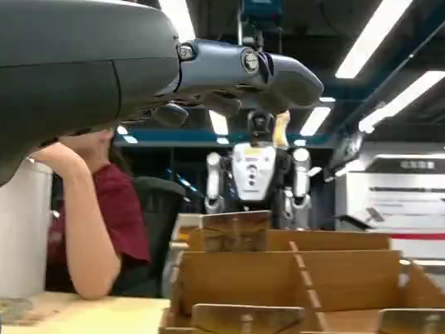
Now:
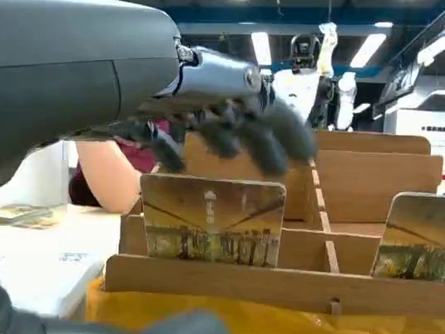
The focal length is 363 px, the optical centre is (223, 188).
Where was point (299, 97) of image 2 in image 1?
[259, 167]
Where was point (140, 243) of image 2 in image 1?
out of view
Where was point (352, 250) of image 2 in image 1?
out of view
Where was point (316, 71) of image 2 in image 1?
[272, 143]
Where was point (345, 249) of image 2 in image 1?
out of view
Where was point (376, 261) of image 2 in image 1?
out of view
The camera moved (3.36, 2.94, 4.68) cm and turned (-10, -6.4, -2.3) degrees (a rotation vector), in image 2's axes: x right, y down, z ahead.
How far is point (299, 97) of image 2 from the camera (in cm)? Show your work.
In image 1: (259, 167)
Lens distortion: small
Corrected for the turn = (259, 167) rotated by (10, 6.4, 2.3) degrees = (304, 103)
Disparity in y = 103 - 97 = 6 px, too small to triangulate
Depth ≈ 210.1 cm
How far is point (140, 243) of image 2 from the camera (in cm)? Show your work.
In image 1: out of view, so can't triangulate
Depth ≈ 17.2 cm
